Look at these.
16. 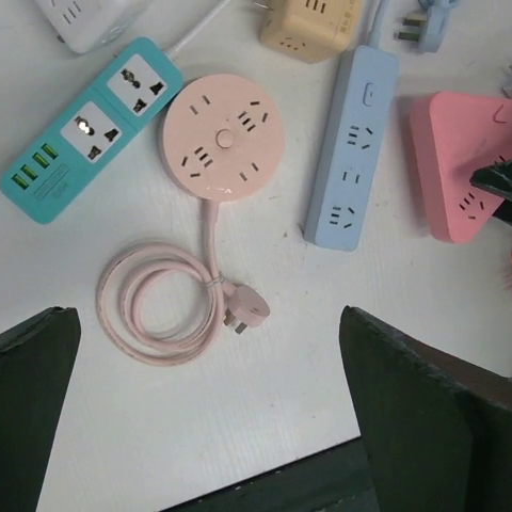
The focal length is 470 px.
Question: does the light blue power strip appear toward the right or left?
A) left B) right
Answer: A

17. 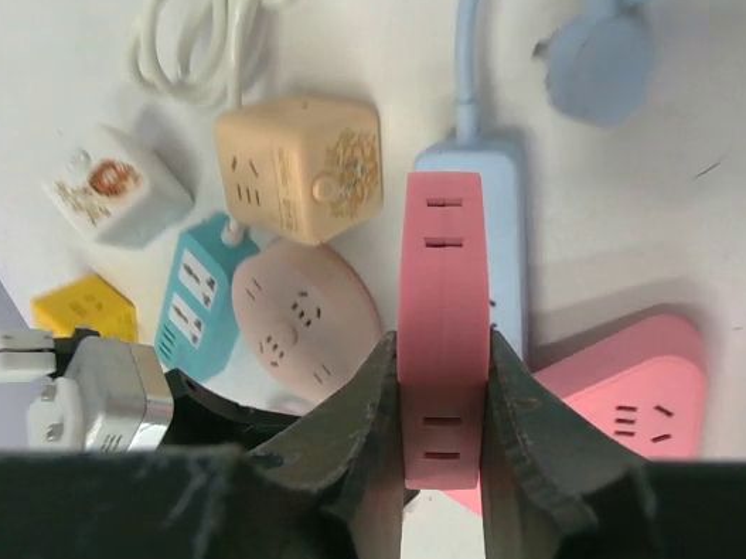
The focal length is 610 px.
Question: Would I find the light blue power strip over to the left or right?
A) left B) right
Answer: B

